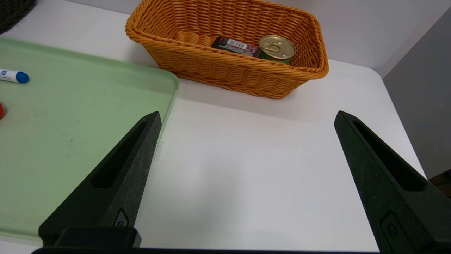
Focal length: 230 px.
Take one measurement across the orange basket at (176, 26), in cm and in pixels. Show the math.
True size ~ 29.3 cm
Edges: (127, 20), (327, 62)
Size in pixels = sqrt((327 - 127)**2 + (62 - 20)**2) = 204 px
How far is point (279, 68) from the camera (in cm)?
31.0
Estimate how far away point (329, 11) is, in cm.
43.1
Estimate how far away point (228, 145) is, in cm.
32.4
